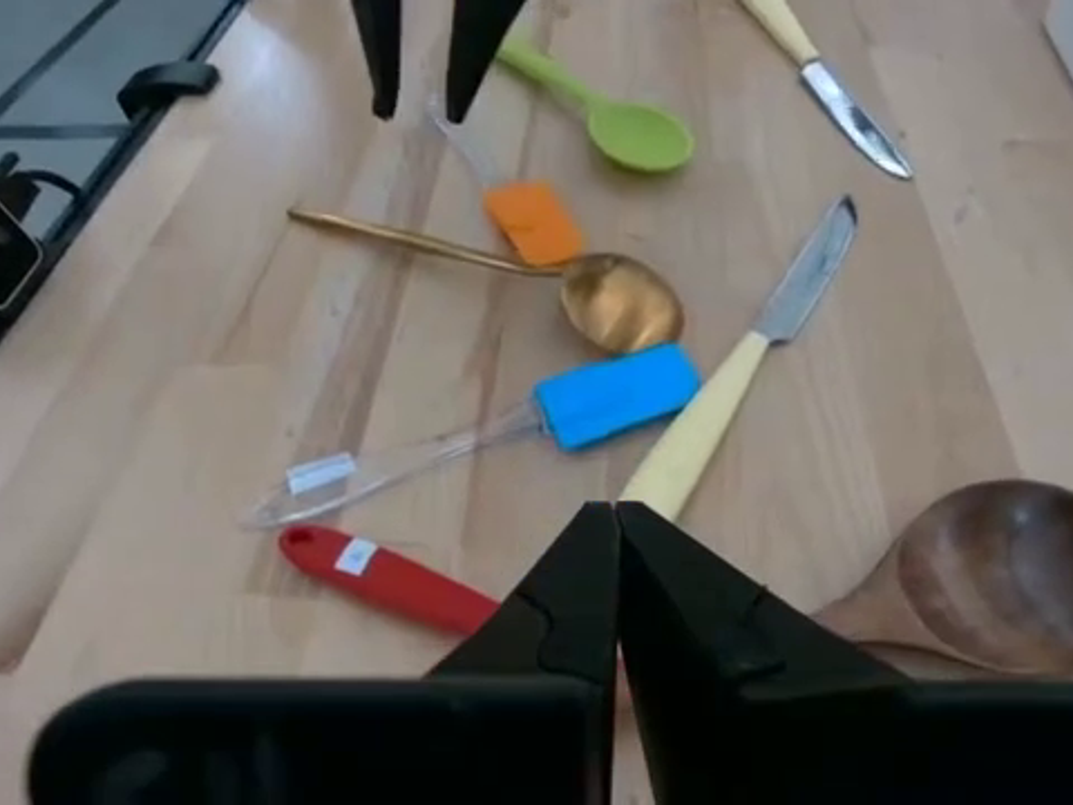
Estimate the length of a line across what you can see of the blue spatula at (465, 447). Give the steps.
Actual span ≈ 17.5 cm
Endpoints: (249, 523), (695, 367)
Span in the image = √((695 − 249)² + (523 − 367)²) = 472 px
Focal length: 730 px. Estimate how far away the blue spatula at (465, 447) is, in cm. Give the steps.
Distance = focal length × actual span / span in the image = 730 × 17.5 / 472 = 27.1 cm
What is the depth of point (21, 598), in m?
0.249
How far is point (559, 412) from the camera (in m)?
0.268
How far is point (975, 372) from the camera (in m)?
0.273
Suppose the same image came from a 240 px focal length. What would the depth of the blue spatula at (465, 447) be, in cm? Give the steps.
Distance = focal length × actual span / span in the image = 240 × 17.5 / 472 = 8.9 cm
